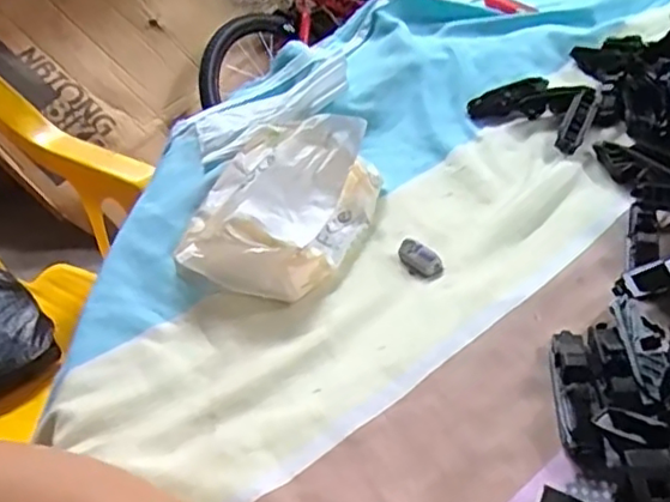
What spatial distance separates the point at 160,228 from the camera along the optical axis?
0.507 meters

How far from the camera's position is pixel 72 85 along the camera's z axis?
78.75 inches

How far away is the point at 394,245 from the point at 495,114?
187 millimetres

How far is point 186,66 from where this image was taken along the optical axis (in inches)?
88.07

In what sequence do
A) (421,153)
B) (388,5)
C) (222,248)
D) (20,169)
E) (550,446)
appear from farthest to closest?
1. (20,169)
2. (388,5)
3. (421,153)
4. (222,248)
5. (550,446)

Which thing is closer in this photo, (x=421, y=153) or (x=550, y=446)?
(x=550, y=446)

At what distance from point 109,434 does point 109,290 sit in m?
0.117

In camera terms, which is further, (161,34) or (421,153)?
(161,34)

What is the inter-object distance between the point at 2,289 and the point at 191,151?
66.0 centimetres

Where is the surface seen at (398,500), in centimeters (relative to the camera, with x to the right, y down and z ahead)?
(2.9, 11.3, 31.7)

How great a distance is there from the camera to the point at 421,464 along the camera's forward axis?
330mm

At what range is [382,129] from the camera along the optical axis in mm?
587

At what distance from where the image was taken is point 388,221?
1.605 feet

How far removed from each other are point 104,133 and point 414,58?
1.576 metres

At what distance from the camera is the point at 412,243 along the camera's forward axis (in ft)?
1.483

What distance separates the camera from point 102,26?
2161 millimetres

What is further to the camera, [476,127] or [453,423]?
[476,127]

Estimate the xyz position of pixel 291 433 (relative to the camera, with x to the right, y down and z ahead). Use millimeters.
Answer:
(-22, 92, 352)

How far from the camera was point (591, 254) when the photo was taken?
17.41 inches

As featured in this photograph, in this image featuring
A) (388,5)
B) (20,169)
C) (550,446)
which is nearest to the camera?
(550,446)

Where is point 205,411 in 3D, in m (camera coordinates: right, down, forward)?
(-0.069, 0.086, 0.371)

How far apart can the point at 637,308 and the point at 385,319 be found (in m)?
0.139

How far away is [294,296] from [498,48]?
0.380 metres
